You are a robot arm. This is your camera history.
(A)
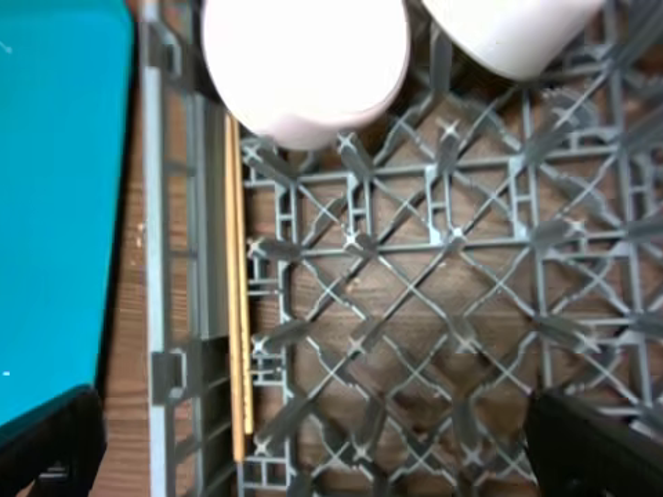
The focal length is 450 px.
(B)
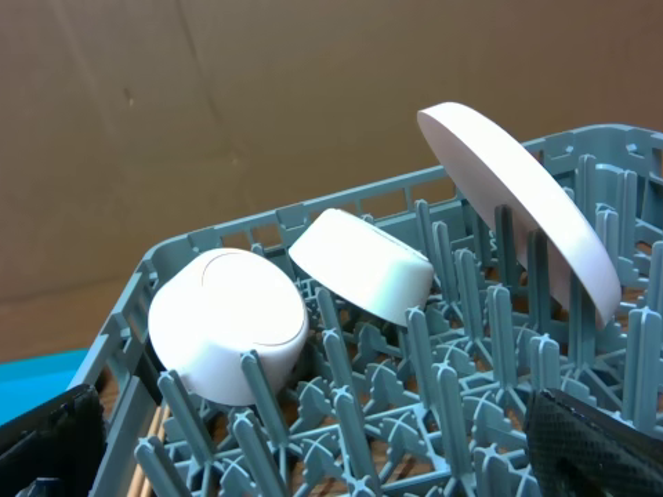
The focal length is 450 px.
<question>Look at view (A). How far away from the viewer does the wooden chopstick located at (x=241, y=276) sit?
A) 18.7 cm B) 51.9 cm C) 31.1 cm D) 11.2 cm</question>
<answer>C)</answer>
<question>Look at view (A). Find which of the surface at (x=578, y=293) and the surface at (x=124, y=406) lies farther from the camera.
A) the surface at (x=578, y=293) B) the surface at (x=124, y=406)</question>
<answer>B)</answer>
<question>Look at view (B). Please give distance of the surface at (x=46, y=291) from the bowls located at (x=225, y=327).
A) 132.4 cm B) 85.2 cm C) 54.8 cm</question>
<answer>C)</answer>
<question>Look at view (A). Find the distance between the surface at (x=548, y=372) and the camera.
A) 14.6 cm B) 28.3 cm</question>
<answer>B)</answer>
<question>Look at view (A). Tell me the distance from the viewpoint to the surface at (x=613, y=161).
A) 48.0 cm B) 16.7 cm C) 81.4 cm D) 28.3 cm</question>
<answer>D)</answer>
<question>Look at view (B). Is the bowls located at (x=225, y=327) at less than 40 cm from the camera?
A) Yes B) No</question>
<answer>A)</answer>
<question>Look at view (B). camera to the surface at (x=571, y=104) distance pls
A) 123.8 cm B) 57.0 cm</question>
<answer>B)</answer>
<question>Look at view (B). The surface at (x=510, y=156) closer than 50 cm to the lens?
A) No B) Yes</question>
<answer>B)</answer>
